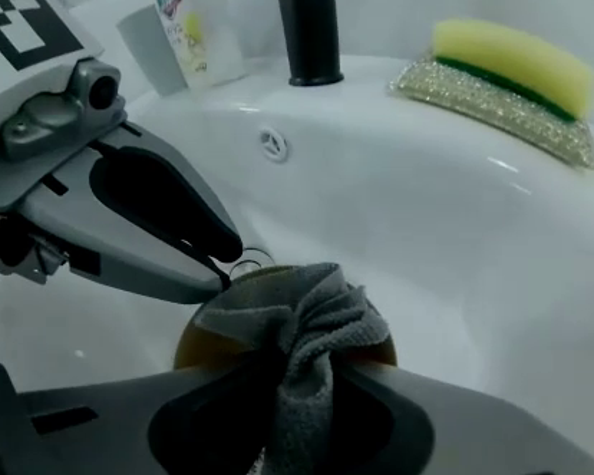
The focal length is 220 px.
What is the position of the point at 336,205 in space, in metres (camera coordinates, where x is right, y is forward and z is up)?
(0.030, 0.161, 0.024)

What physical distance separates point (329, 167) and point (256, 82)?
12.8 cm

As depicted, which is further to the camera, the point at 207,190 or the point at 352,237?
the point at 352,237

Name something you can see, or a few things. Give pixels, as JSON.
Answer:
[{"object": "bowl", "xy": [194, 349]}, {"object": "sink", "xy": [528, 246]}, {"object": "cloth", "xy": [302, 326]}]

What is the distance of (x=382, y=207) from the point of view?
13.7 cm

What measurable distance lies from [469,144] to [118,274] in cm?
17.6

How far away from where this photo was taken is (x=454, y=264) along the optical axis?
124mm

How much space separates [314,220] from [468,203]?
117 millimetres

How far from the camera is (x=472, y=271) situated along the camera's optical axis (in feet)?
0.384

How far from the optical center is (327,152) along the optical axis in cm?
13.6

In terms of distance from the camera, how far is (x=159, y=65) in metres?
0.215

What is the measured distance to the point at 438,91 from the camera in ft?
0.312

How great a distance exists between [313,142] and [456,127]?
0.088 meters

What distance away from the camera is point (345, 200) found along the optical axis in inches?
6.03

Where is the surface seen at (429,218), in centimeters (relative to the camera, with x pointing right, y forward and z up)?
(8.0, 11.9, 1.1)

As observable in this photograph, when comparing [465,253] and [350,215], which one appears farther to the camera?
[350,215]

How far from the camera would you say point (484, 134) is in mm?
86

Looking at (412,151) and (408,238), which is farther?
(408,238)
